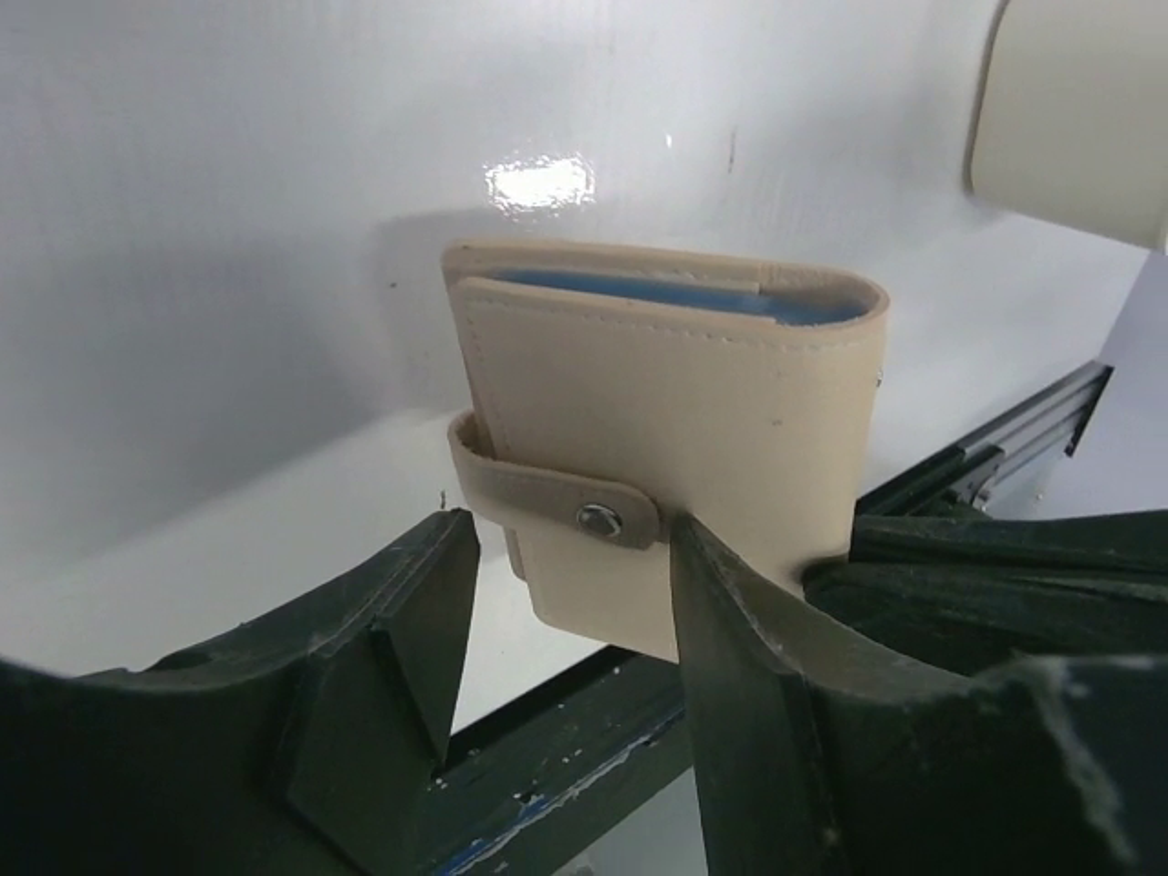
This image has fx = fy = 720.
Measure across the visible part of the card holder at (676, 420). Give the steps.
Real size: about 8.1 cm
Edge pixels: (448, 435), (860, 472)
Size in pixels = sqrt((860 - 448)^2 + (472 - 435)^2) = 414 px
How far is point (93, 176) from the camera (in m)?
0.12
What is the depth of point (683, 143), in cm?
19.2
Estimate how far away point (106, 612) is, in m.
0.15
